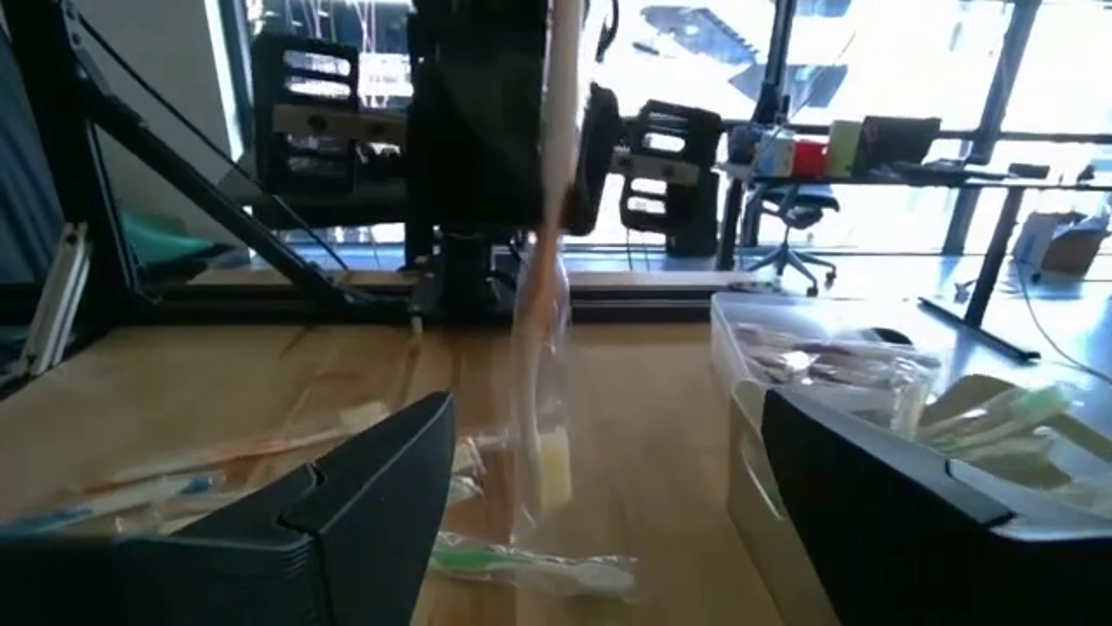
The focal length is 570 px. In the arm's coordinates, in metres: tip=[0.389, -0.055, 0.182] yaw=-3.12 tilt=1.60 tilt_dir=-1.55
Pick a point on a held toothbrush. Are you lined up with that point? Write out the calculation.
Held toothbrush: at (548, 298)
Going straight down, the gripper lands: below the picture
Gap right in the picture ≈ -0.016 m
Gap up in the picture ≈ 0.062 m
Picture right, in the arm's axes = (cos(yaw), sin(yaw)) = (cos(-3.12), sin(-3.12)) = (-1.000, -0.022)
Picture up, in the arm's axes = (-sin(yaw), cos(yaw)) = (0.022, -1.000)
Move = gap right × picture right + gap up × picture up = -0.016 × (-1.000, -0.022) + 0.062 × (0.022, -1.000) = (0.017, -0.062) m
New position = tip + move = (0.389, -0.055) + (0.017, -0.062) = (0.406, -0.117) m
Length of the move = √(0.017² + (-0.062)²) = 0.064 m
Lined up (within 0.02 m)? 0.064 ≥ 0.02, so no
